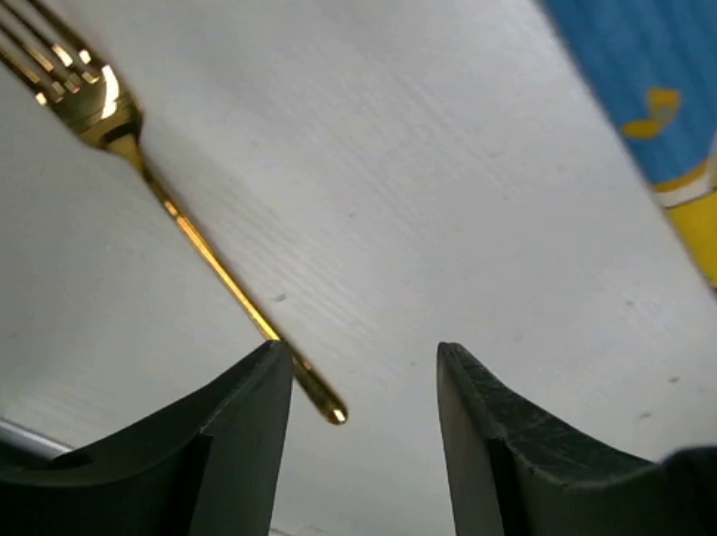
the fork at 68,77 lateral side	Left.
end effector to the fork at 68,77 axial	75 mm.
